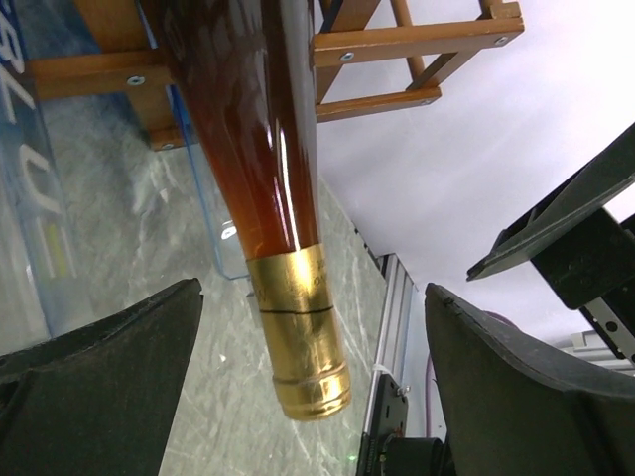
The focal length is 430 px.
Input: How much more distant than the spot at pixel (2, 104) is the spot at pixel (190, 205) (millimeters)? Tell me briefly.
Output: Roughly 191 mm farther from the camera.
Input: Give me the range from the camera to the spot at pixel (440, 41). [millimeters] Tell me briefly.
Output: Its depth is about 236 mm.
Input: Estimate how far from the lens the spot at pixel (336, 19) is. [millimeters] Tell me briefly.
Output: Around 200 mm.
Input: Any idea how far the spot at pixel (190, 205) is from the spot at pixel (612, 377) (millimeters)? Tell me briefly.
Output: That's roughly 288 mm.
